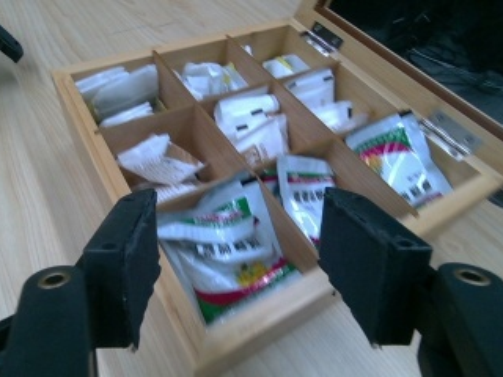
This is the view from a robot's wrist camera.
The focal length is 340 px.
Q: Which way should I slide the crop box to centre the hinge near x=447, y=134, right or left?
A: right
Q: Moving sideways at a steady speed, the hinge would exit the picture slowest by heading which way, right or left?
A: left
